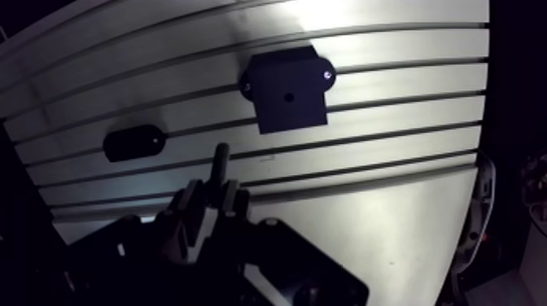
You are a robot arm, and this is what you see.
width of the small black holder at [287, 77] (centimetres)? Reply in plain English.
Looks like 11.1 cm.

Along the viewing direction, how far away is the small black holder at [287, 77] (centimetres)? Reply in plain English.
Somewhere near 30.6 cm.

